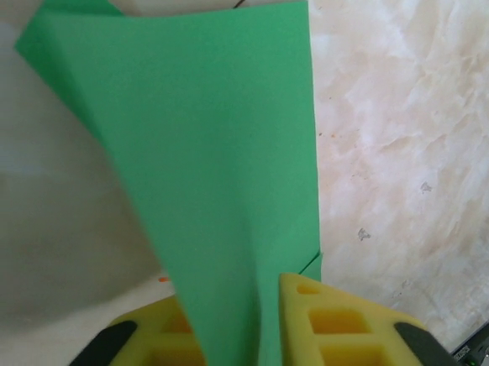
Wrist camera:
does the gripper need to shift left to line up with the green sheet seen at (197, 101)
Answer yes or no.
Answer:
yes
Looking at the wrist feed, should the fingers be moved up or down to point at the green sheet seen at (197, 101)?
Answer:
up
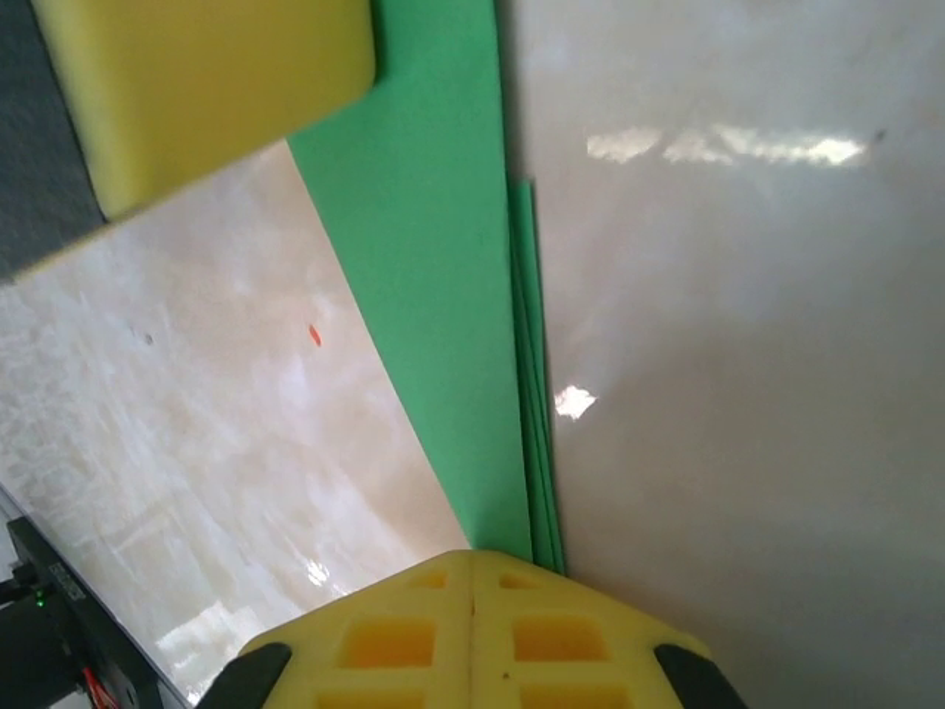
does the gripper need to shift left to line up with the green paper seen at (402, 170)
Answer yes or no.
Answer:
yes
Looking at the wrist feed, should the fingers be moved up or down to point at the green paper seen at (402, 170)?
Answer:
up
